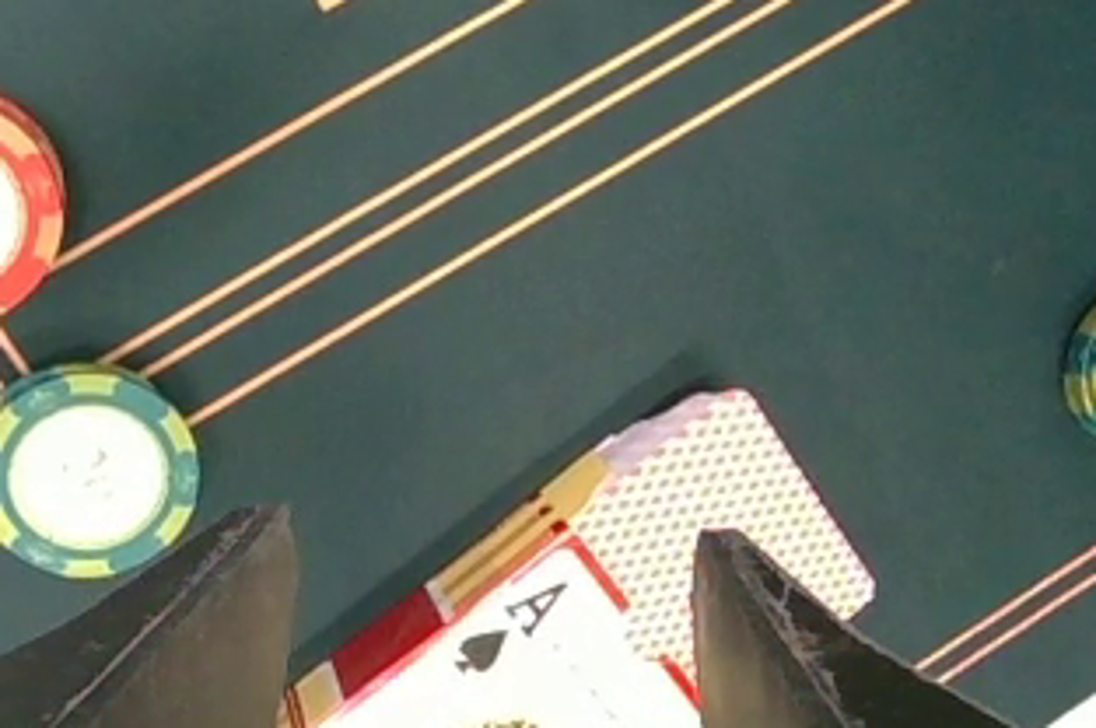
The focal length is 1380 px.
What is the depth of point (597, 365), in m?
0.295
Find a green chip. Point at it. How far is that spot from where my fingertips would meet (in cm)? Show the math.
Where the fingertips would meet: at (485, 552), depth ≈ 14.9 cm
Green chip: at (85, 456), depth ≈ 25.2 cm
Forward = object depth − fingertip depth = 25.2 − 14.9 = 10.3 cm
Right of the fingertips ≈ -7.7 cm
Down from the fingertips ≈ -0.6 cm
Total distance = √(forward² + right² + down²) = √(10.3² + (-7.7)² + (-0.6)²) = 12.9 cm
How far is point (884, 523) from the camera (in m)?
0.328
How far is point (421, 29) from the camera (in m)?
0.265
